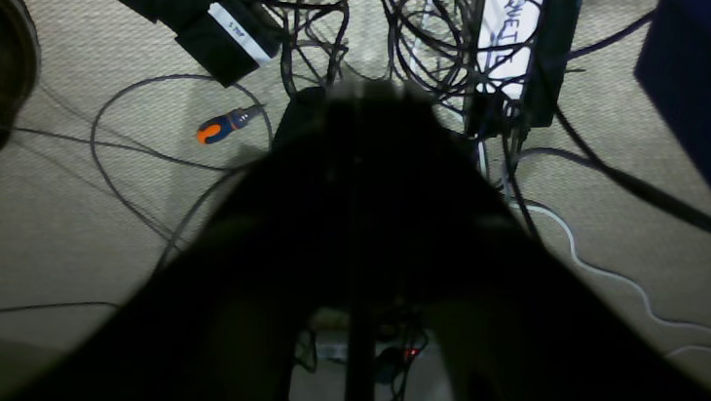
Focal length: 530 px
Determine whether point (x=566, y=172) is positioned farther from the camera than point (x=218, y=1).
yes

Can you estimate how far point (x=72, y=177) is from the orange-handled screwdriver at pixel (x=228, y=126)?
0.292 m

I want the depth gap: how far behind point (x=289, y=6) is point (x=43, y=206)?
0.261 m

I want to know how far point (x=142, y=38) is from the camera.
0.693 m

For this image, determine the depth of the orange-handled screwdriver at pixel (x=228, y=126).
0.766 m

Given point (x=36, y=294) and point (x=72, y=177), return the one farther from the camera.
point (x=36, y=294)

distance from point (x=36, y=294) to point (x=142, y=38)?
0.639 m

